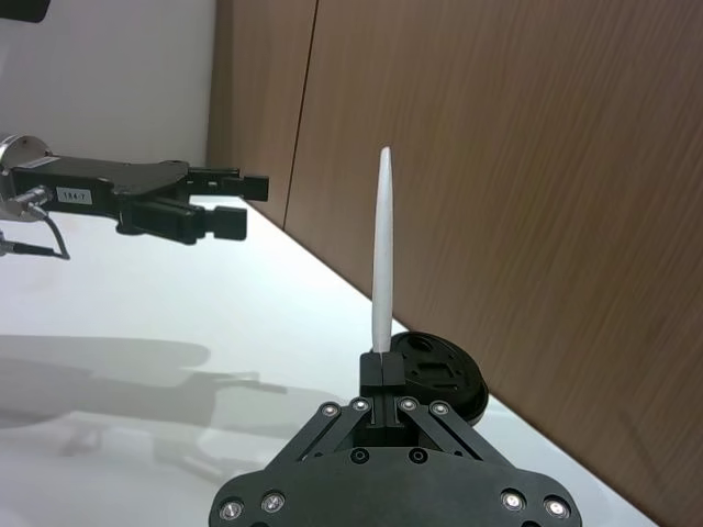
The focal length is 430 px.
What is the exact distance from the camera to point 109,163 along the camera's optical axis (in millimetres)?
291

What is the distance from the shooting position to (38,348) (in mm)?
390

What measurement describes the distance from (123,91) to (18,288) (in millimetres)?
509

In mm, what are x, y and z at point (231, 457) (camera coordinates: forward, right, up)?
(327, -93, -148)

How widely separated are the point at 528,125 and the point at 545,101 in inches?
0.95

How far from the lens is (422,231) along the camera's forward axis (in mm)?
512

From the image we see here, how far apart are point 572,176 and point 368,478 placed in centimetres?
35.0

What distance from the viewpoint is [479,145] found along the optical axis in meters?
0.437

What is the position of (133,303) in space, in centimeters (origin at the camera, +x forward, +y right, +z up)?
(48.0, -24.6, -4.4)

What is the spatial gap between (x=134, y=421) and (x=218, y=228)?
19.4cm

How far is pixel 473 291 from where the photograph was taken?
46.5 centimetres

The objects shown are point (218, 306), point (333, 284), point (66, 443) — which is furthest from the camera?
point (333, 284)

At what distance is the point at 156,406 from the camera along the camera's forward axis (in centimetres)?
35.7

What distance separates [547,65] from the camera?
375 millimetres

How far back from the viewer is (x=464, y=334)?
482mm

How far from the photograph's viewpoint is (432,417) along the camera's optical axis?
0.424 ft

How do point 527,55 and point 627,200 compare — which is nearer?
point 627,200

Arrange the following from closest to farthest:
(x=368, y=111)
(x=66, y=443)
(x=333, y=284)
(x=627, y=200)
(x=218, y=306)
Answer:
1. (x=66, y=443)
2. (x=627, y=200)
3. (x=218, y=306)
4. (x=368, y=111)
5. (x=333, y=284)

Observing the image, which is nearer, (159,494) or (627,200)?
(159,494)

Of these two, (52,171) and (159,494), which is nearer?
(52,171)

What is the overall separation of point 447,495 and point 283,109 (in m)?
0.699

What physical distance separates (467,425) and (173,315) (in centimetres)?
42.1

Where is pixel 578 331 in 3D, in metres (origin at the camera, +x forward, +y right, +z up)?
(0.383, 0.201, -0.060)
